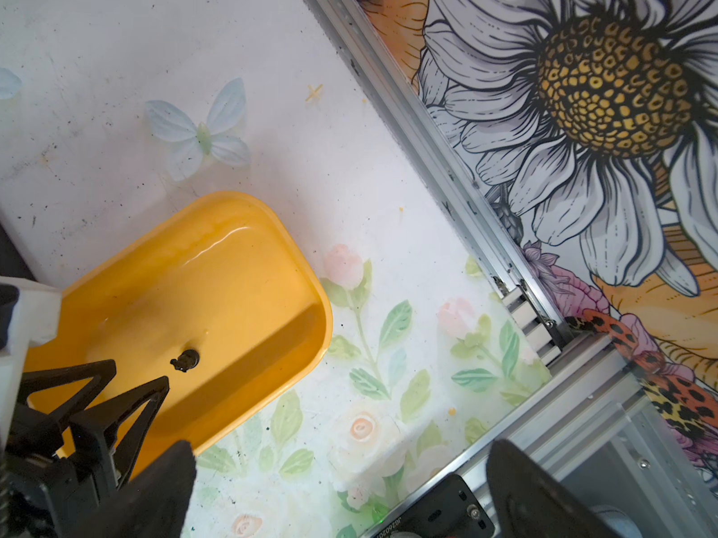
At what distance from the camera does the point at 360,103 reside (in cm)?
33.5

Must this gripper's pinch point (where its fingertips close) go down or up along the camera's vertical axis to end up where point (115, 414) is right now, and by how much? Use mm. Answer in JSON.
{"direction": "down", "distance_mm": 30}

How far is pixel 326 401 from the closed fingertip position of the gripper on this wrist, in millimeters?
234

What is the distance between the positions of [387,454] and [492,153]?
32.3cm

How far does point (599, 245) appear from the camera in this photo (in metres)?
0.29

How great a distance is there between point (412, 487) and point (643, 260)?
0.30 m

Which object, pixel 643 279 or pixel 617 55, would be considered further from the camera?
pixel 643 279

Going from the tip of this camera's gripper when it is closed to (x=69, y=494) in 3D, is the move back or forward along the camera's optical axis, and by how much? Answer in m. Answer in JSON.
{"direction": "forward", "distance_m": 0.049}

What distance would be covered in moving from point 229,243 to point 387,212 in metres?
0.17

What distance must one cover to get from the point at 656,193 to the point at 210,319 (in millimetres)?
381

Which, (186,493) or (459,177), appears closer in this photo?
(186,493)

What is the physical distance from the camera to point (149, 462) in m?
0.26

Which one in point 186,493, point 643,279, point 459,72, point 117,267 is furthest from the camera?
point 459,72

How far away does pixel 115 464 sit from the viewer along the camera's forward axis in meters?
0.18

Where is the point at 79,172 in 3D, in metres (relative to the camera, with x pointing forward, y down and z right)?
(0.298, -0.093, -0.288)

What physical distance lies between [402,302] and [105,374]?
27.4cm

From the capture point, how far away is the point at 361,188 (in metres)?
0.33

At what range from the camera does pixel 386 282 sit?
0.33 m

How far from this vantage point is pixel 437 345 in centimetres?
32.8

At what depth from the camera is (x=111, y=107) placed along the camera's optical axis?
0.31 m

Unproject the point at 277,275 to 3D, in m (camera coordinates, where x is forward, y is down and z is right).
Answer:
(0.309, 0.007, -0.086)

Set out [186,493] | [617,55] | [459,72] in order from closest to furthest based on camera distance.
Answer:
[186,493] < [617,55] < [459,72]

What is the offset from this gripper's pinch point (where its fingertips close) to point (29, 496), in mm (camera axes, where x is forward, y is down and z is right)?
(43, 51, -158)

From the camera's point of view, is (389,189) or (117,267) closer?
(117,267)

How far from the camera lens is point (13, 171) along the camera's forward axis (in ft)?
0.95

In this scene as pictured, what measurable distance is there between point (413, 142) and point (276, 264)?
0.668 ft

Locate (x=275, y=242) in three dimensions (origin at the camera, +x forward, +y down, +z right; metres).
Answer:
(0.309, -0.024, -0.088)
